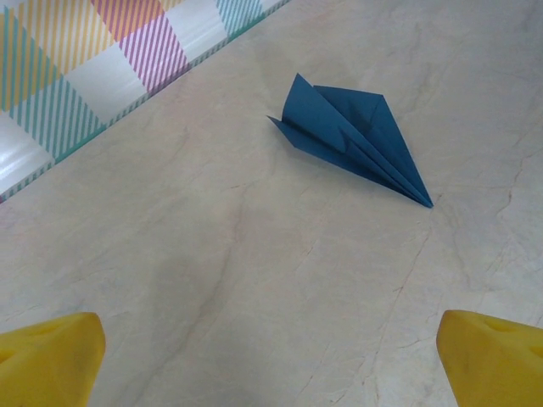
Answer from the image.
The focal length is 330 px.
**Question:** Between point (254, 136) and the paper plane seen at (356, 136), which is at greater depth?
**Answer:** Point (254, 136)

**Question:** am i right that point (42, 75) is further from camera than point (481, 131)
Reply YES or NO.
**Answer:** YES

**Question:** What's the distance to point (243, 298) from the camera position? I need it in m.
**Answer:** About 0.286m

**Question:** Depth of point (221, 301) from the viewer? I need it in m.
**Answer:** About 0.289m

